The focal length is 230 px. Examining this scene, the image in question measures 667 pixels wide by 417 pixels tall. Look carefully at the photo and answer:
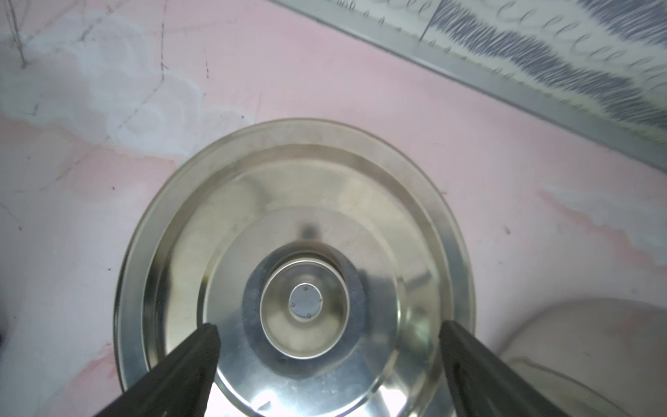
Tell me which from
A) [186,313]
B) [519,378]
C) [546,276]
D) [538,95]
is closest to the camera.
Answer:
[519,378]

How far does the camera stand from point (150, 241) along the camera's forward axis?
17.1 centimetres

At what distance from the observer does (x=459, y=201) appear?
0.199 metres

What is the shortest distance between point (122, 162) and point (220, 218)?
86 millimetres

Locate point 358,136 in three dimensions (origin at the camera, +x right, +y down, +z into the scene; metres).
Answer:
(0.025, -0.052, 0.196)

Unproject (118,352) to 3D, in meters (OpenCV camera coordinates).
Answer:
(-0.145, 0.096, 0.161)

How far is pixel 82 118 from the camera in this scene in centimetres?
18.1

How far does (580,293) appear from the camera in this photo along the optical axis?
0.196m

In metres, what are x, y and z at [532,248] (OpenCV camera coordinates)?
(0.172, 0.036, 0.198)

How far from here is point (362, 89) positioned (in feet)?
0.670

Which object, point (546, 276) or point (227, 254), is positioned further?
point (546, 276)

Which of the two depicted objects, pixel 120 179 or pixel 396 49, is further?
pixel 396 49

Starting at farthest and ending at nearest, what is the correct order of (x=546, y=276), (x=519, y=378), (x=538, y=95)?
(x=538, y=95) → (x=546, y=276) → (x=519, y=378)

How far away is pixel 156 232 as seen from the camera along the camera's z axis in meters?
0.171

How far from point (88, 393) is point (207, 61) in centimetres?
24.2

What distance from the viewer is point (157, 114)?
0.186 meters

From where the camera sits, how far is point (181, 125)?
0.613 ft

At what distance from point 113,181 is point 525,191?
13.27 inches

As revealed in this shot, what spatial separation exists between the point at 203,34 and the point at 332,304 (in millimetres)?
229

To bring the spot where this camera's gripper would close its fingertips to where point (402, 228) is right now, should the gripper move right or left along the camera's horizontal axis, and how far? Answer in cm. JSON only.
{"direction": "right", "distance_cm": 5.7}

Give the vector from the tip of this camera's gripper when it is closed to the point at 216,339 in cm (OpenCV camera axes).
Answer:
(-4.6, 0.2, 0.1)

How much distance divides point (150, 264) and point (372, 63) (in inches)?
9.15

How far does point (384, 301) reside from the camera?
0.169 m

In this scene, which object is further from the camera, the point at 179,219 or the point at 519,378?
the point at 179,219

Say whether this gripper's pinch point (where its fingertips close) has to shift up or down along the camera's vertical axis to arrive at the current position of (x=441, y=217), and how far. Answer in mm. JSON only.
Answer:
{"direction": "up", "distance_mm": 40}

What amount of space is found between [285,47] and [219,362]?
233 mm

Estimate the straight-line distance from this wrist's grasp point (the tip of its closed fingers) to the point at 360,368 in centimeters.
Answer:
8.9
